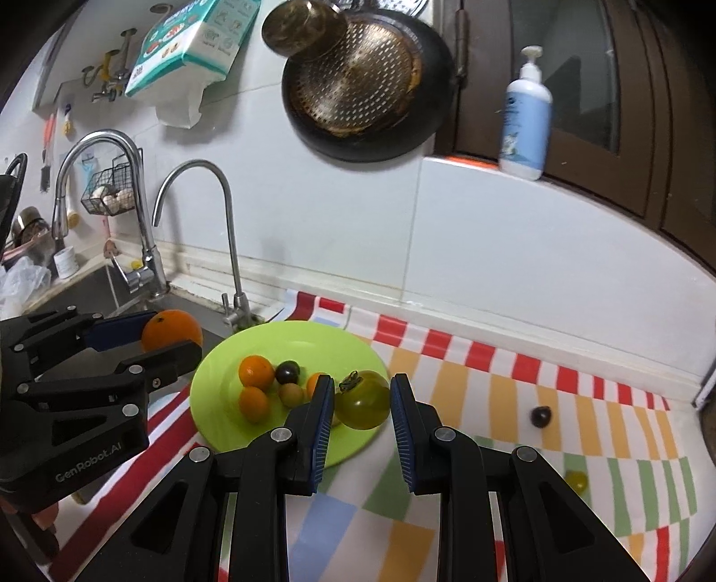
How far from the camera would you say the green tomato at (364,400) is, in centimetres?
11.9

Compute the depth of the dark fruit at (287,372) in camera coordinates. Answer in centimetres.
28.4

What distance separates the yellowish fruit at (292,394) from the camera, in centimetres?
26.0

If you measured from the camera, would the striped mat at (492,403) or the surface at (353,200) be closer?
striped mat at (492,403)

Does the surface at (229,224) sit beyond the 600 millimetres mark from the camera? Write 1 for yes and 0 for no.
0

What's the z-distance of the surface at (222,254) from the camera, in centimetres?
48.5

